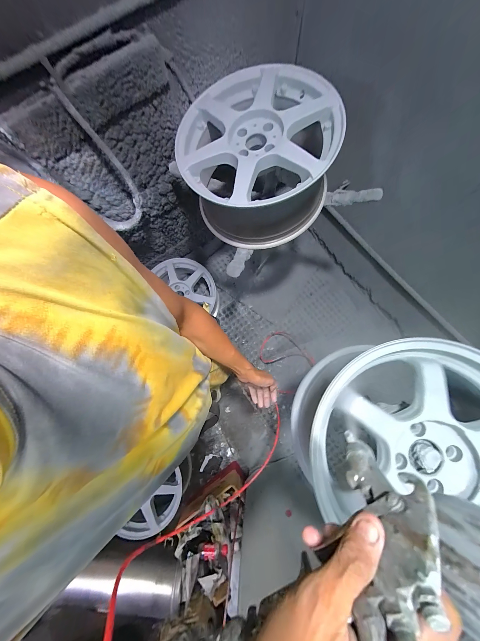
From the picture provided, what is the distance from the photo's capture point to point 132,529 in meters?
1.113

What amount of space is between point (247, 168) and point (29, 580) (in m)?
0.720

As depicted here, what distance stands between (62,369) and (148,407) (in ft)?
0.334

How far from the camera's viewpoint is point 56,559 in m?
0.166

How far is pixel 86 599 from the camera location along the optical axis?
1.032 m

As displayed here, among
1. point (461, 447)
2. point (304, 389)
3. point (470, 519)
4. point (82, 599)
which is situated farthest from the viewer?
point (82, 599)

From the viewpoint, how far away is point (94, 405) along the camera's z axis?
0.169 metres

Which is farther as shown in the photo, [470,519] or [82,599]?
[82,599]

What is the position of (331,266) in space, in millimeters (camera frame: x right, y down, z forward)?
(646, -379, 1505)

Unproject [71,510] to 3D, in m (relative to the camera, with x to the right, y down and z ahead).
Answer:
(-0.132, 0.149, 0.167)

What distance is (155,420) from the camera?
0.243 m

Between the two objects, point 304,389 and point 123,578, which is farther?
point 123,578

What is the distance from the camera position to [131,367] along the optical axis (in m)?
0.200

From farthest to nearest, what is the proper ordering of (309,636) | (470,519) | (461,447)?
(461,447) → (470,519) → (309,636)

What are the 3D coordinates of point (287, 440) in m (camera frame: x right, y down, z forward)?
(0.290, 0.726, 1.289)

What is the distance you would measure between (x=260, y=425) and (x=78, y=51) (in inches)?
63.99

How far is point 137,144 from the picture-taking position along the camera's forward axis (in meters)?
0.730

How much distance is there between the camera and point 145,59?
56.8 cm

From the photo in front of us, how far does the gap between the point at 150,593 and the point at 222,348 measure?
1416mm

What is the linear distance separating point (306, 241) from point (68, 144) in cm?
127.5

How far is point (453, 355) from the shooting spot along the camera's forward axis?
41.8cm

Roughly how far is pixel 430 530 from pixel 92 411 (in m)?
0.254

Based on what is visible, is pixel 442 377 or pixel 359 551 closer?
pixel 359 551
